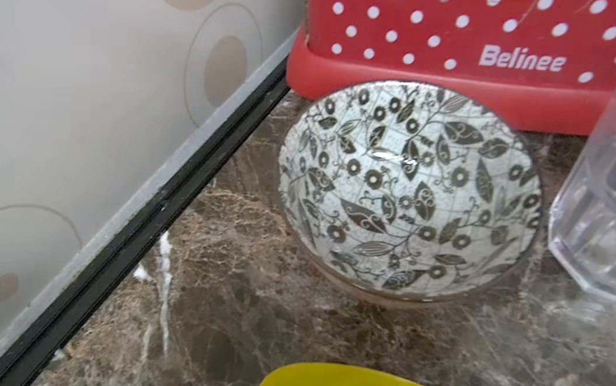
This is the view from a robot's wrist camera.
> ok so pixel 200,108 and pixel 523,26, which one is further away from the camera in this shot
pixel 200,108
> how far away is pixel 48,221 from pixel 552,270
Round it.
about 30 cm
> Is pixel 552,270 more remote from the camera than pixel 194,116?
no
